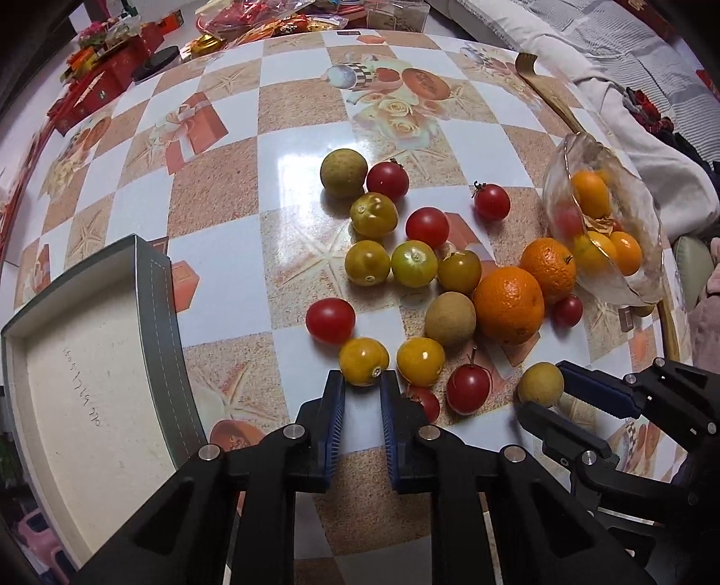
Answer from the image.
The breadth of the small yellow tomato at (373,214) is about 23 mm.
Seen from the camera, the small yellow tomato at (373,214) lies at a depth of 129 mm.
